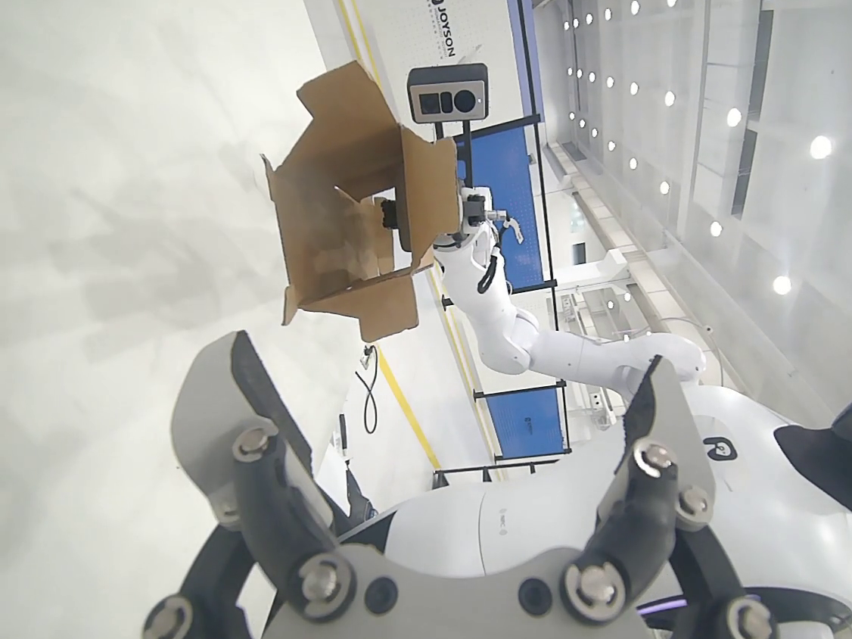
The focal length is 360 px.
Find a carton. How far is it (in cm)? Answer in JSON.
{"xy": [342, 216], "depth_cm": 28.9}
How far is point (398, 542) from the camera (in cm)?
60.7
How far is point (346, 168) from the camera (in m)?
0.236
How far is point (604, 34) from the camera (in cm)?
543.6
